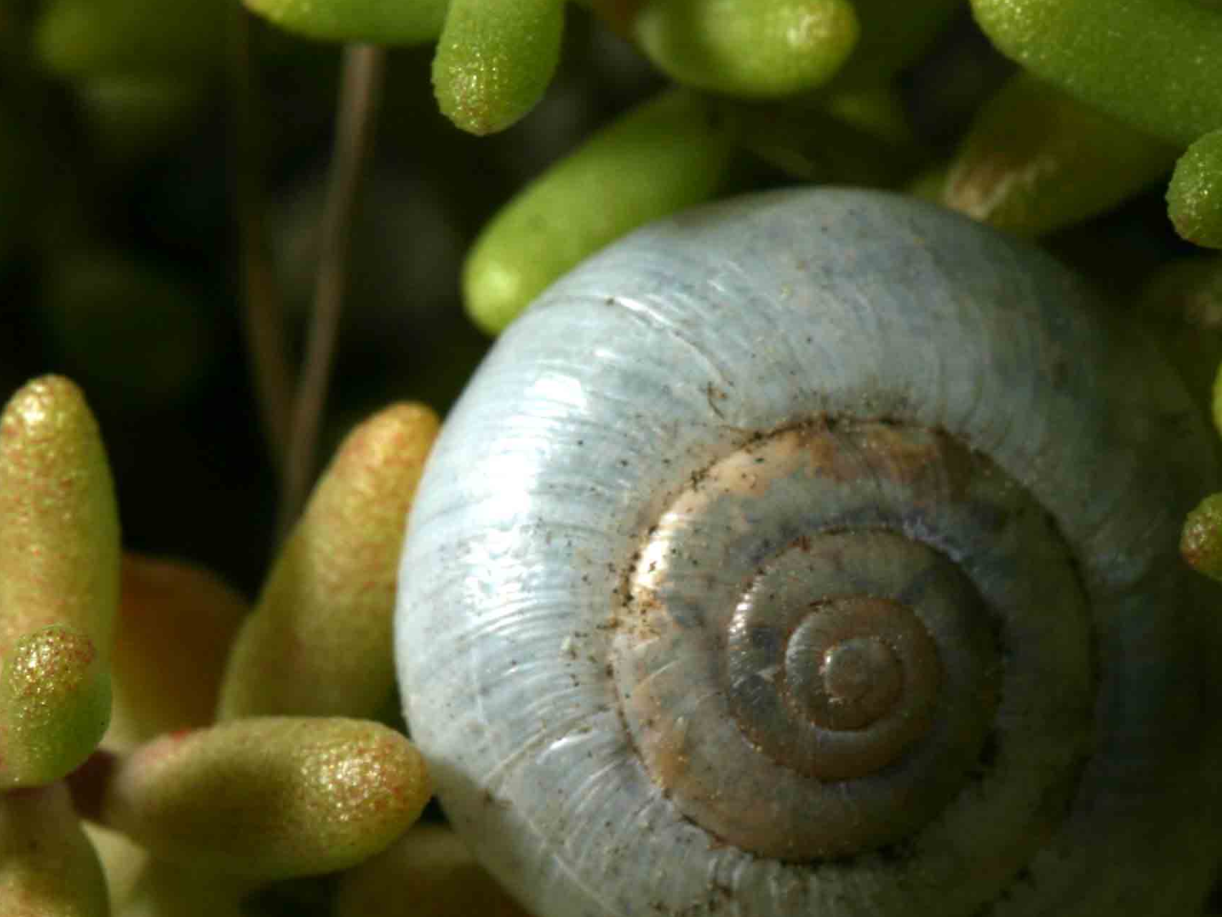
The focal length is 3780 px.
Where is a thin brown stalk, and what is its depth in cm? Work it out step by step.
Position in the image: (330, 270)
Edge pixels: (286, 534), (365, 46)
Apparent span = √((365 - 286)² + (534 - 46)²) = 494 px
Actual span ≈ 1.0 cm
Distance = focal length × actual span / apparent span = 3780 × 1.0 / 494 = 7.7 cm
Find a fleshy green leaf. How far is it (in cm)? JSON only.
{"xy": [1129, 41], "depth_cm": 6.3}
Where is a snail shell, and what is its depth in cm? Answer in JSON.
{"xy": [839, 631], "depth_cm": 6.4}
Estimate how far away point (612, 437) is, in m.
0.064
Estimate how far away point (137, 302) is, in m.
0.080
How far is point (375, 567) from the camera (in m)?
0.067
